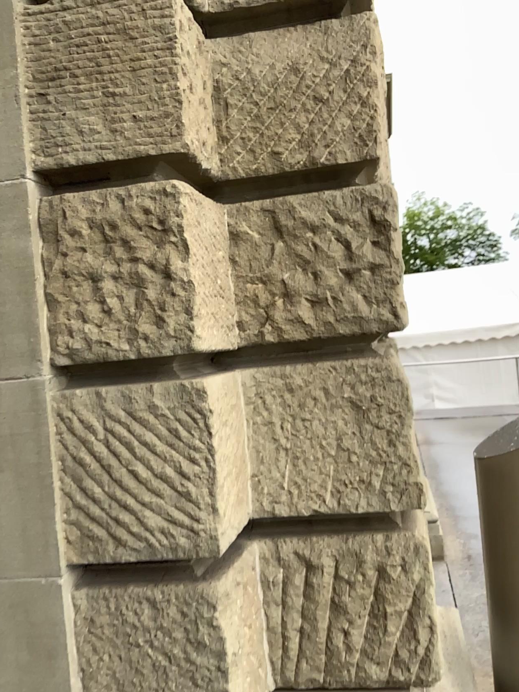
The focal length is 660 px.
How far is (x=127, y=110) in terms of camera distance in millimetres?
1688

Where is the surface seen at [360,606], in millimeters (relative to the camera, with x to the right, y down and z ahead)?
(290, 749, 1929)

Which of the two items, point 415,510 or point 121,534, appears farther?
point 415,510

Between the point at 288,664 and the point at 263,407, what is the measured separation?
759 millimetres

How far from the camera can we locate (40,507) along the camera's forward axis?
67.2 inches

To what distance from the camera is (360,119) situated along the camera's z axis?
1901 millimetres

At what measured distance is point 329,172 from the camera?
1994 millimetres

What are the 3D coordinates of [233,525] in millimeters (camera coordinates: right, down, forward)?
(-72, 492, 1834)

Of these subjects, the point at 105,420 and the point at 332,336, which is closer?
the point at 105,420

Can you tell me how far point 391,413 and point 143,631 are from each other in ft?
2.89

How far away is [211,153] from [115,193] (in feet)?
1.09

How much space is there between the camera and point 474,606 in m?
3.62

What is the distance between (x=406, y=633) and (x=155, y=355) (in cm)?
107

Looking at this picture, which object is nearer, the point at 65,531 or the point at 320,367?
the point at 65,531

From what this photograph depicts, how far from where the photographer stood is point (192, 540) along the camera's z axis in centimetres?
165

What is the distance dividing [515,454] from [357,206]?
3.06 feet

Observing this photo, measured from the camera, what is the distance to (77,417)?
171cm

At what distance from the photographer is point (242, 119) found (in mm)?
1968

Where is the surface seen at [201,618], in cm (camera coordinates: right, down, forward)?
(-14, 68, 167)

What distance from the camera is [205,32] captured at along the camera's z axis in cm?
206

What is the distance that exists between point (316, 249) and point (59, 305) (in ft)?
2.42
